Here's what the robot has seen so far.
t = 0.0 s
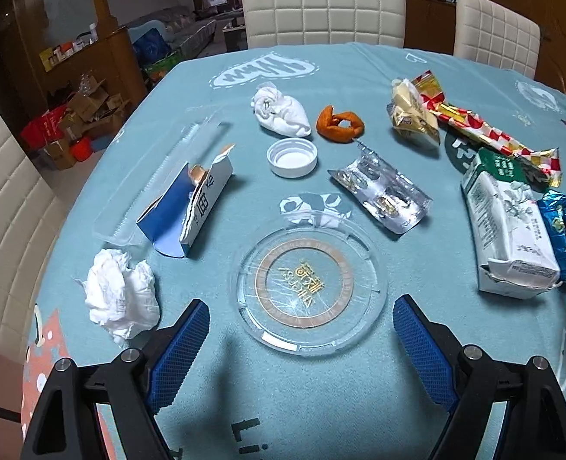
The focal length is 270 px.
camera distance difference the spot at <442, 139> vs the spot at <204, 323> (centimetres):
12
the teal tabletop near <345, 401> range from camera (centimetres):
11
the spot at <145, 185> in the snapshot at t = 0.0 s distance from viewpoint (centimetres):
22
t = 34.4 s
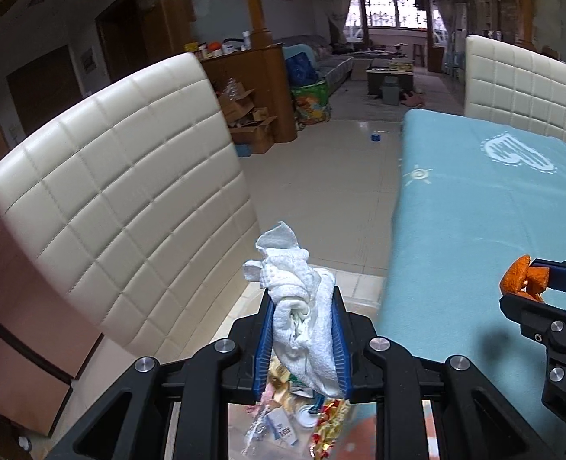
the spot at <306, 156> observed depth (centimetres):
203
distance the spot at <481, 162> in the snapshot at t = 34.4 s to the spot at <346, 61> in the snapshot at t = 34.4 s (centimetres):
416
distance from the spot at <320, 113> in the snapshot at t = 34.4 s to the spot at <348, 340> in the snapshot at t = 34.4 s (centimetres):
267
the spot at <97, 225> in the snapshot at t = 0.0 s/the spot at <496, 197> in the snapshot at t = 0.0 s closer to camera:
spot at <496, 197> in the snapshot at t = 0.0 s
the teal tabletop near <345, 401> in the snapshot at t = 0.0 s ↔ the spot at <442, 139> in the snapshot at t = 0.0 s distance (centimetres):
25
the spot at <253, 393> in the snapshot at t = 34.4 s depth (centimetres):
6
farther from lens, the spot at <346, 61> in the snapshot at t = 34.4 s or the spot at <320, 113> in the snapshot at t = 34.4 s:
spot at <346, 61> in the snapshot at t = 34.4 s
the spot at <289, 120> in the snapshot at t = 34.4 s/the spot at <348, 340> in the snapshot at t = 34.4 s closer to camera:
spot at <348, 340> in the snapshot at t = 34.4 s
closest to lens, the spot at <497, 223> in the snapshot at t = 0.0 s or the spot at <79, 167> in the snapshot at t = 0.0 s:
spot at <497, 223> in the snapshot at t = 0.0 s
